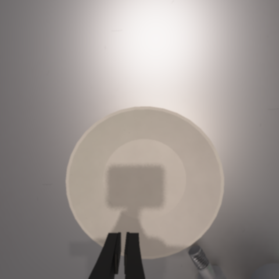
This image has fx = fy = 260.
Input: what depth is the bolt near (x=204, y=265) at
(Unit: meters)
Output: 0.285 m
Input: What's the depth of pixel (x=260, y=85) in this frame in meters?
Output: 0.277 m
Input: how far the plate near (x=145, y=180) from the bolt near (x=204, y=265)
(Unit: meters)
Output: 0.112 m
Input: Checking: how far is the plate near (x=145, y=180) from my camera right now in meters?
Output: 0.291 m
Input: Tell me the distance from the viewpoint to pixel (x=67, y=174). (Unit: meters)
Output: 0.271 m
Input: need distance pixel (x=67, y=174) to pixel (x=260, y=85)
(Unit: meters)
Output: 0.222 m
